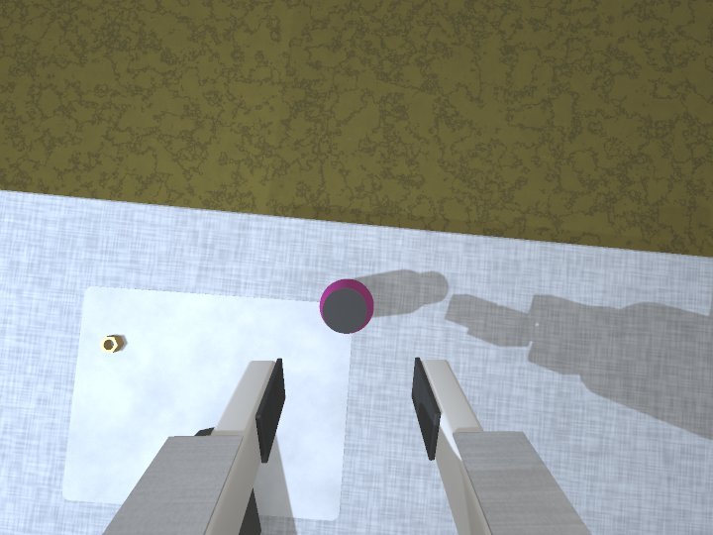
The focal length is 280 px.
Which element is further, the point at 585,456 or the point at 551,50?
the point at 551,50

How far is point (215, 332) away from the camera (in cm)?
29.3

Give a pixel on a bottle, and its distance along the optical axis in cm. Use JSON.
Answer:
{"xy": [347, 306], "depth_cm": 18.6}

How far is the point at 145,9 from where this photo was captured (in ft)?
4.270

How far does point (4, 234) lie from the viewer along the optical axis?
0.300 m

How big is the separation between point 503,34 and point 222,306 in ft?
5.613

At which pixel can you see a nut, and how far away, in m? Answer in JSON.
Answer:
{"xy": [107, 344], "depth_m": 0.289}

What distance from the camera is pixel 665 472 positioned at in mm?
285

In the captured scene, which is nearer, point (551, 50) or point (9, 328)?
point (9, 328)

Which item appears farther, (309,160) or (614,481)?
(309,160)

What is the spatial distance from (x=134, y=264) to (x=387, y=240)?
0.895ft

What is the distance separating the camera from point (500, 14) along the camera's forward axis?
4.238 feet

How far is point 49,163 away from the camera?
4.166ft

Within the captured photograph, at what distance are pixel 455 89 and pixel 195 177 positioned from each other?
125.4 centimetres

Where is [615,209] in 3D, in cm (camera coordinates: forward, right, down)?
(124.7, 116.4, -26.0)

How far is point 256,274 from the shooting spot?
0.296 metres

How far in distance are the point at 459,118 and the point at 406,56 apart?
38.0cm

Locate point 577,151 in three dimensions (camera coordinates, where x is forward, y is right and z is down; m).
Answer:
(1.260, 1.005, -0.528)

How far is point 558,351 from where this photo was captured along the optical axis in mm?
291
